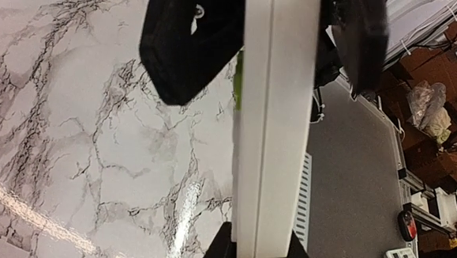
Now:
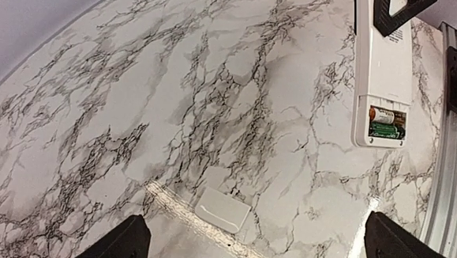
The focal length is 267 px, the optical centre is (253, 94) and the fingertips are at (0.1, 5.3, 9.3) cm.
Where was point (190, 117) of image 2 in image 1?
out of view
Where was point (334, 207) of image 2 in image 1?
[124, 245]
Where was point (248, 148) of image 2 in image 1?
[20, 174]
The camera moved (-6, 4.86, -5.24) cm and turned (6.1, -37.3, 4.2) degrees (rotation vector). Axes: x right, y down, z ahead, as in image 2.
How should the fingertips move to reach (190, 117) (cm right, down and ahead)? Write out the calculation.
In image 1: out of view, so can't triangulate
Depth ~ 34.8 cm
Right of the camera ~ -8.4 cm
Down from the camera ~ 3.1 cm
From the fingertips = (right, down, depth) - fingertips = (-8.4, 3.1, 34.8) - (0.1, 5.3, 9.3) = (-8.5, -2.2, 25.5) cm
Between the fingers? no
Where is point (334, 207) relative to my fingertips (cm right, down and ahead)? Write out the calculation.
In image 1: (124, 245)
Lens distortion: too large to triangulate
Depth ~ 28.5 cm
Right of the camera ~ 9.5 cm
Down from the camera ~ 13.3 cm
From the fingertips = (right, down, depth) - fingertips = (9.5, 13.3, 28.5) - (0.1, 5.3, 9.3) = (9.4, 8.0, 19.2) cm
Between the fingers? no
